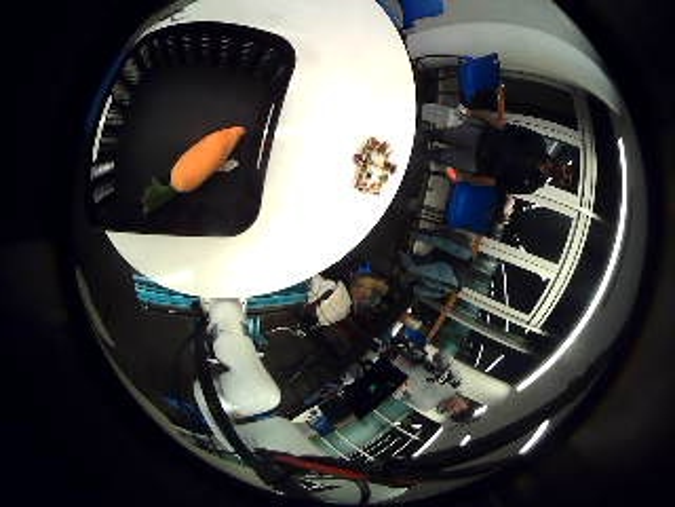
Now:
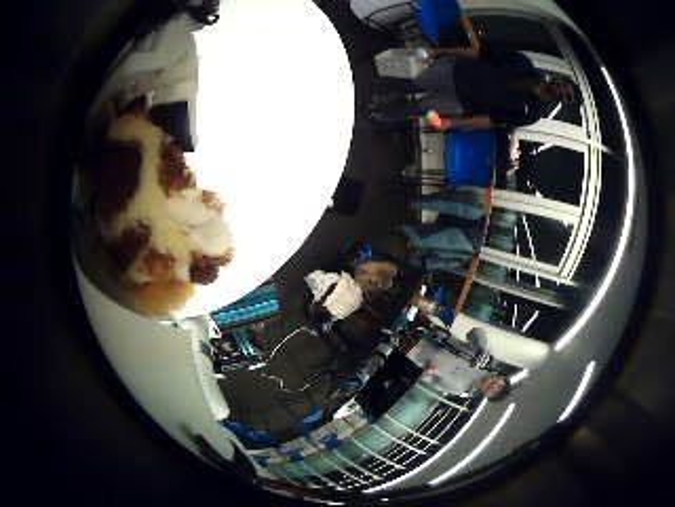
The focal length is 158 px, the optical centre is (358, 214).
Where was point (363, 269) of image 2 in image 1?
[360, 282]
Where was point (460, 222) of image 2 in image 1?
[451, 259]
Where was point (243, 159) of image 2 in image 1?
[338, 173]
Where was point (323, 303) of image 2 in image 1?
[317, 306]
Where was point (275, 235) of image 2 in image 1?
[338, 238]
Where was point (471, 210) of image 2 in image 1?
[463, 251]
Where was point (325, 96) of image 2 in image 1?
[397, 141]
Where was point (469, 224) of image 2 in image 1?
[458, 263]
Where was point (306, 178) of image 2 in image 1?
[371, 201]
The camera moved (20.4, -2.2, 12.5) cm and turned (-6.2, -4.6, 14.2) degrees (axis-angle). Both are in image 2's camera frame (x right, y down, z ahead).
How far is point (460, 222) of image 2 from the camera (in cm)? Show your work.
In image 1: (451, 259)
Lens distortion: too large to triangulate
Depth ~ 122.7 cm
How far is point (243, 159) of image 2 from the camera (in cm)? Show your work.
In image 1: (338, 173)
Lens distortion: too large to triangulate
Depth ~ 29.3 cm
